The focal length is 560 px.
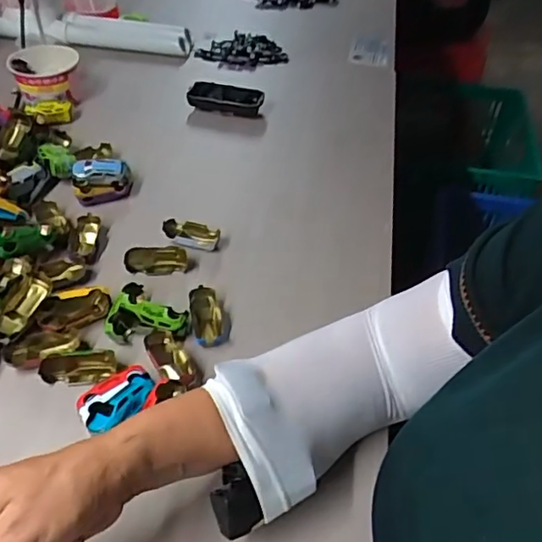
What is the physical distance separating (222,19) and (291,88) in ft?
0.77

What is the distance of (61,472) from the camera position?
1.032 feet

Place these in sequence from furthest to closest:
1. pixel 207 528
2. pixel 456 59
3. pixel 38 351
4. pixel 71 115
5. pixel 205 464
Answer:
pixel 456 59, pixel 71 115, pixel 38 351, pixel 207 528, pixel 205 464

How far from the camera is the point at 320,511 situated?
1.371 ft

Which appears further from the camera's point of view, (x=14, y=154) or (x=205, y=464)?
(x=14, y=154)

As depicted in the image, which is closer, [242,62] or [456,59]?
[242,62]

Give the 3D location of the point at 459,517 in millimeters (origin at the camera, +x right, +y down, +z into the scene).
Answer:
(87, 113, 256)

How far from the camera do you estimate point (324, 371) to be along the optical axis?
0.41m

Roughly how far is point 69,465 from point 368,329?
9.24 inches

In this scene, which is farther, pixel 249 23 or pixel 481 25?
pixel 481 25

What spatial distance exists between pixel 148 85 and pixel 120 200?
25.5 centimetres

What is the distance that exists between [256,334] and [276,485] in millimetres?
189

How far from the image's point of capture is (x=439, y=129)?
1381mm

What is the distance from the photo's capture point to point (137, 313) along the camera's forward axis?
1.678 ft

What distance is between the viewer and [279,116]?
0.79 m

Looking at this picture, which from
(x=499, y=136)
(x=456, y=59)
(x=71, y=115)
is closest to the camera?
(x=71, y=115)

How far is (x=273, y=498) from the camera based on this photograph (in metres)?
0.38

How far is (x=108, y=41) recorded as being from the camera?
90.2cm

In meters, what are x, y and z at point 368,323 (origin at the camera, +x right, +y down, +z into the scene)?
(0.077, 0.042, 0.438)

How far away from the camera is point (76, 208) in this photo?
0.66 meters

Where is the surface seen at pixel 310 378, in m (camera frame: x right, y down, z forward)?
(0.029, 0.079, 0.409)

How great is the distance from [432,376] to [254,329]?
0.20m

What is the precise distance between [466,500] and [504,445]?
0.102 ft
